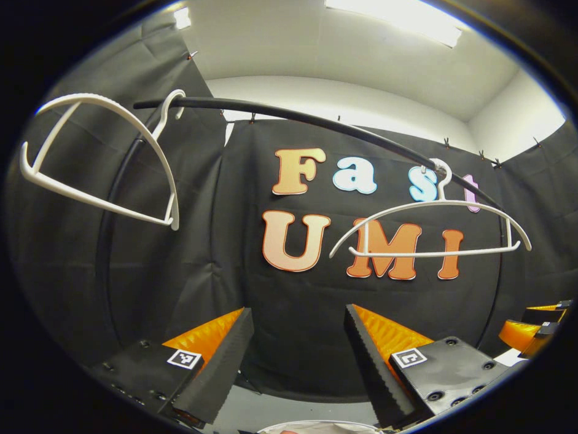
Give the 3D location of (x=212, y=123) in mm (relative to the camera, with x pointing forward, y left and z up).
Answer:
(957, 449, 614)

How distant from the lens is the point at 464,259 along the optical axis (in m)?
0.69

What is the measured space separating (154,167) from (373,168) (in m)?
1.02

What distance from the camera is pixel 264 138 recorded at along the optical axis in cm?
112.3

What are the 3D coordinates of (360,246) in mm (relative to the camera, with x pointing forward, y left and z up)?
(845, -327, -151)

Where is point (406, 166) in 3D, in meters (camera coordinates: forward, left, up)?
(0.925, -0.650, 0.322)

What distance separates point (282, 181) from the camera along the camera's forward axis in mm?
1006

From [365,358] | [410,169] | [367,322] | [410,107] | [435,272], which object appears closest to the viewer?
[365,358]

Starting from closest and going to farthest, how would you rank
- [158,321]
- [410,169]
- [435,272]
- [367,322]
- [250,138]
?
[367,322] < [158,321] < [435,272] < [410,169] < [250,138]

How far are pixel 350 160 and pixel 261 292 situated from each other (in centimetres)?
89.8

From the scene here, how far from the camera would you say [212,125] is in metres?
0.97

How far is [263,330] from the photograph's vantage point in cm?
83.2

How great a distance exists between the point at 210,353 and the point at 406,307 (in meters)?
0.99

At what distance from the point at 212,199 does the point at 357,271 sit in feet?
2.70

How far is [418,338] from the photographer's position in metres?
0.07

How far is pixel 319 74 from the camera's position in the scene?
161.7 centimetres

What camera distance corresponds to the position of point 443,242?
2.525 feet

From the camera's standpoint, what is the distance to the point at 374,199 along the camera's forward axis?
909 millimetres

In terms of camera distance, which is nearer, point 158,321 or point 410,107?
point 158,321

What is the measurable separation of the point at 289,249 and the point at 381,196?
552mm

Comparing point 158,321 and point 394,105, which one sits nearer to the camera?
point 158,321

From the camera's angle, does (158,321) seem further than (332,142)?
No

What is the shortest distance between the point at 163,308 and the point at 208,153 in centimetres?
88.2
